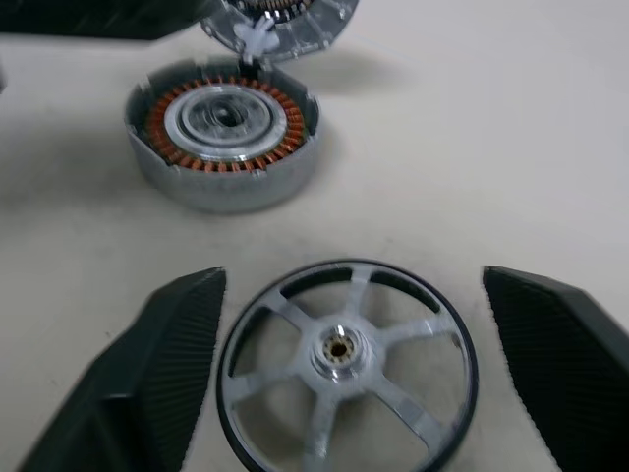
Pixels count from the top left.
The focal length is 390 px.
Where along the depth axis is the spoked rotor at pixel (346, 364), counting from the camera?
Maybe 11.9 cm.

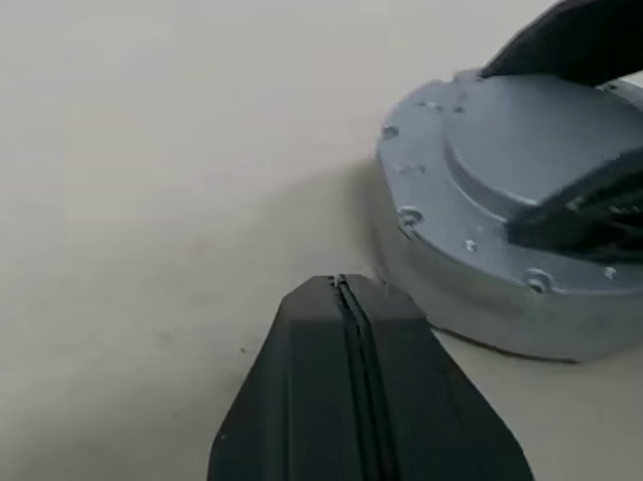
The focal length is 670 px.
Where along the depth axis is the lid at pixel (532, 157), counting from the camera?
Maybe 17.6 cm.

